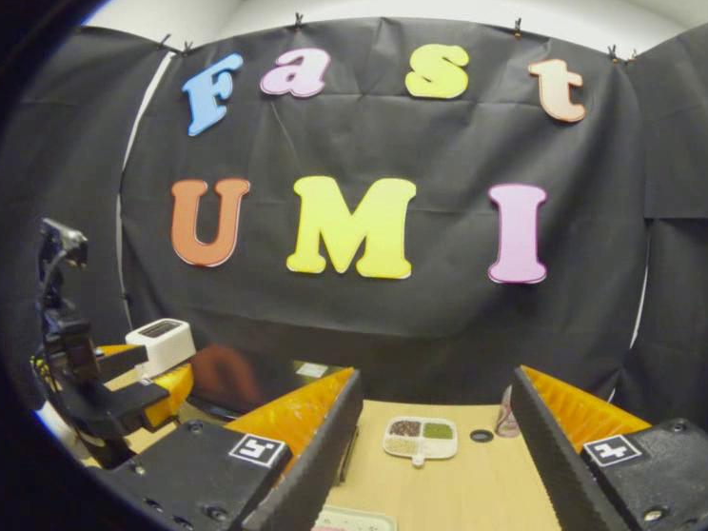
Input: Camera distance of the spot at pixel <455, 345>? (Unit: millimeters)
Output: Along the camera's viewing axis, the spot at pixel <455, 345> is 758 millimetres out.
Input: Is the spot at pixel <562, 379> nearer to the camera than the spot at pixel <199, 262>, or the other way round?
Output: For the spot at pixel <199, 262> versus the spot at pixel <562, 379>, closer to the camera is the spot at pixel <562, 379>.
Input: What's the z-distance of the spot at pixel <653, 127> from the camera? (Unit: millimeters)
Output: The spot at pixel <653, 127> appears at a camera distance of 490 millimetres.
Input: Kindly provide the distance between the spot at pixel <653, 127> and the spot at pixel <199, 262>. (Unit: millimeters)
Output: The spot at pixel <199, 262> lies at a distance from the spot at pixel <653, 127> of about 1548 millimetres.
